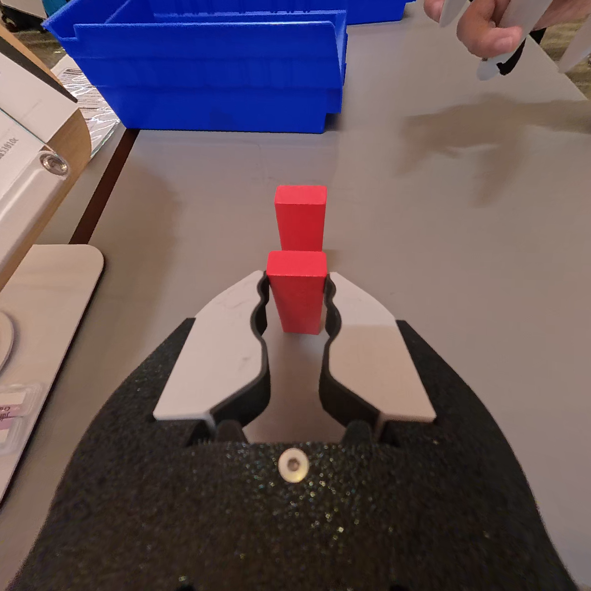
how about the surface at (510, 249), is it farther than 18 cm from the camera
Yes
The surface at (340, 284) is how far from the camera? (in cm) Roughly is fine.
11 cm
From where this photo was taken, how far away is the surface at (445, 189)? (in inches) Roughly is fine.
10 in
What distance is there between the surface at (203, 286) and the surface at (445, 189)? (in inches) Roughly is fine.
10 in
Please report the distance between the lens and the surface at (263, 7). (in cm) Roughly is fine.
35 cm
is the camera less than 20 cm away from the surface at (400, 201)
No
